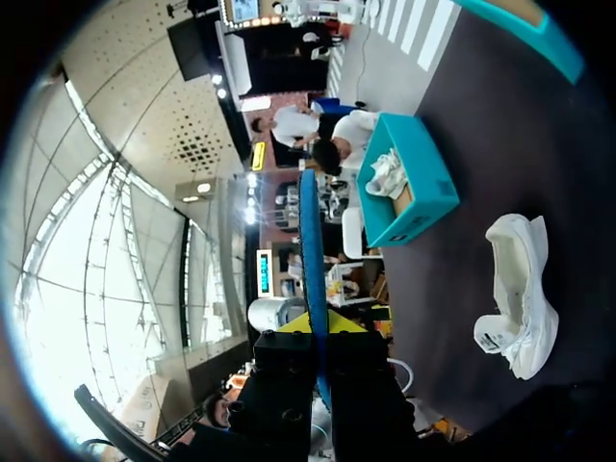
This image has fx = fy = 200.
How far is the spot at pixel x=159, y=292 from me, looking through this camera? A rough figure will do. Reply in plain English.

Close to 3.8 m.

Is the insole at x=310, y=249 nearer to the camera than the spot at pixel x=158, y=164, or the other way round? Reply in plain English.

The insole at x=310, y=249, I think.

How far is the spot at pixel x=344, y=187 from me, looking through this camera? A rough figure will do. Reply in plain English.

Estimated at 3.9 m.

